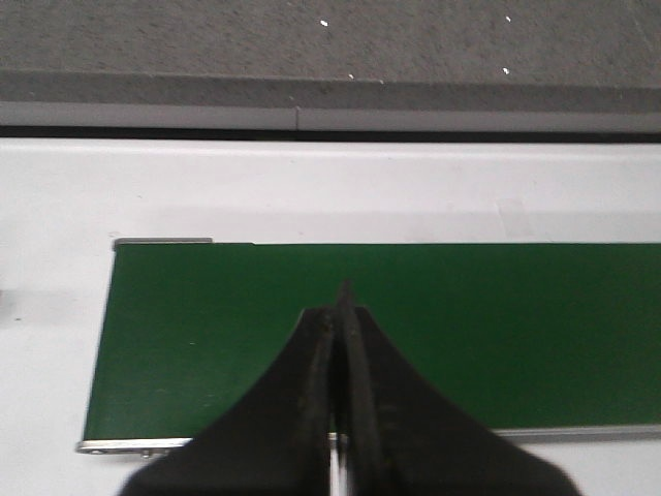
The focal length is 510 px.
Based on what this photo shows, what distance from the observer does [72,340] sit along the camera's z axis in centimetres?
43.4

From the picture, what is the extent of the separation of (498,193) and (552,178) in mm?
69

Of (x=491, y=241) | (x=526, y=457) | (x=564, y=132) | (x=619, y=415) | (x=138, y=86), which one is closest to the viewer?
(x=526, y=457)

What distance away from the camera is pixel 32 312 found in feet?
1.46

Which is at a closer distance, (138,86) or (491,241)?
(138,86)

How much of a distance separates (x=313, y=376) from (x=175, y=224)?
1.449ft

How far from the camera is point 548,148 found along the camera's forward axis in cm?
59.0

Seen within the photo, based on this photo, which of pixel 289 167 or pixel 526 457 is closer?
pixel 526 457

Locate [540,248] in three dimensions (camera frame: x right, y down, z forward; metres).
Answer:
(0.180, 0.020, 0.439)

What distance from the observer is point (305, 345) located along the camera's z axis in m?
0.10

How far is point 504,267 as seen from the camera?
427mm

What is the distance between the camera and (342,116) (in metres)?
0.55

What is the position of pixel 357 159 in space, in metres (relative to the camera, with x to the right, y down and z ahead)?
(0.029, -0.072, 0.558)

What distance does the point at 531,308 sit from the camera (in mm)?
410

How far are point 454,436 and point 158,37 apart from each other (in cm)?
50.9

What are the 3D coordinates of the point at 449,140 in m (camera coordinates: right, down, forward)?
(0.136, -0.098, 0.584)

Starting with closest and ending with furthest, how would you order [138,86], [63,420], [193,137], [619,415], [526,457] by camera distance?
[526,457], [619,415], [63,420], [138,86], [193,137]

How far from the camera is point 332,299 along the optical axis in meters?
0.40

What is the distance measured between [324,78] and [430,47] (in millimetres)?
120

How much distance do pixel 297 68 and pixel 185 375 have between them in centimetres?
29.5

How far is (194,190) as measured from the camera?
520mm

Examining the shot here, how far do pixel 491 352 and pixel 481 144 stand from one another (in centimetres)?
27.8
